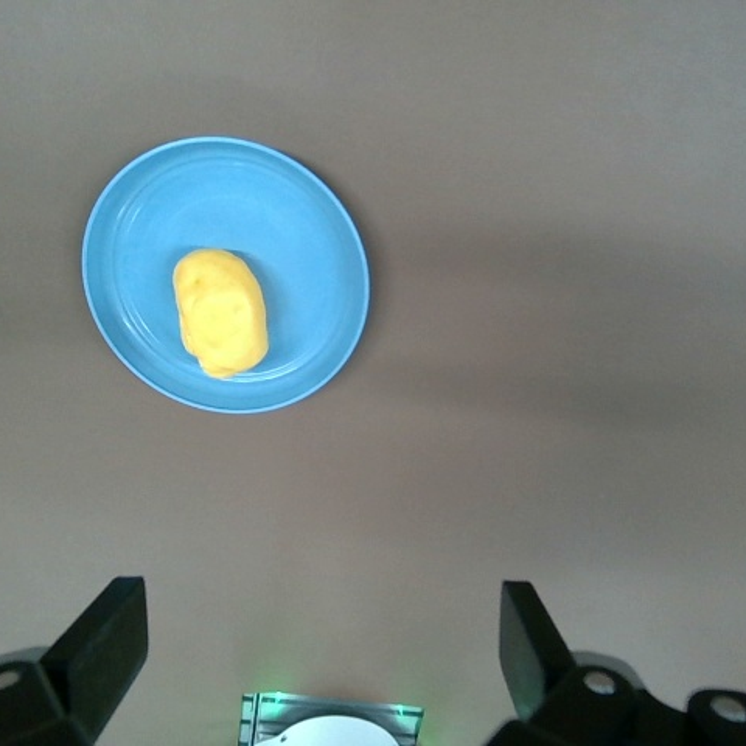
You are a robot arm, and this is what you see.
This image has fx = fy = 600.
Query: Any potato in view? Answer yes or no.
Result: Yes
